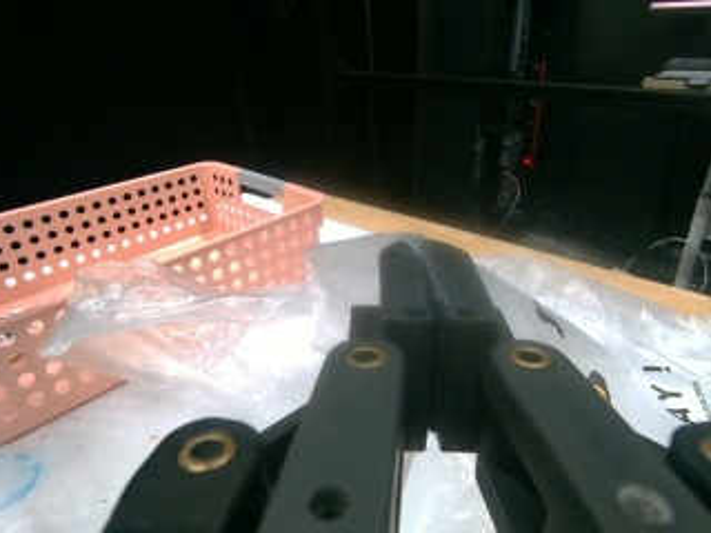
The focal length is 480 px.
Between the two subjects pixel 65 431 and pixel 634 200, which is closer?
pixel 65 431

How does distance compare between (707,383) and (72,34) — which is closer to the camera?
(707,383)

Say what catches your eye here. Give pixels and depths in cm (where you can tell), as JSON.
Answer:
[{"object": "basket", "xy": [134, 227], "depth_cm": 52.1}, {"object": "crumpled clear plastic bag", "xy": [187, 309]}]

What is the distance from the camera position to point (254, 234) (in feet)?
1.263

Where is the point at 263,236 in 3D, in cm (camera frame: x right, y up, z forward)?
(-7.4, 2.4, 39.5)

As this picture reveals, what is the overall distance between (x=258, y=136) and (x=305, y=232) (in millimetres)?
1274

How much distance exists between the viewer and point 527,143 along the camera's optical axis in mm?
1983

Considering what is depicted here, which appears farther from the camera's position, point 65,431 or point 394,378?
point 65,431

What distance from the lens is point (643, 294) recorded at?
424 mm

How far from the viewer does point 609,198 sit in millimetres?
1751

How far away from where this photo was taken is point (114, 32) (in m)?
1.098

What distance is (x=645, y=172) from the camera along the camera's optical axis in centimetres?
160.5

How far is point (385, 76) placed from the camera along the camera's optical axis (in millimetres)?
1321

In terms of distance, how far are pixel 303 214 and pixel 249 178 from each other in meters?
0.115

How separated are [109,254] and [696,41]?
1.892 meters

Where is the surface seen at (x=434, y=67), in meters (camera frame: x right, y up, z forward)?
(0.236, 0.590, 1.419)

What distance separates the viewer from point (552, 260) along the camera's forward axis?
1.612 feet

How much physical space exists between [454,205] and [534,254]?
1230 mm
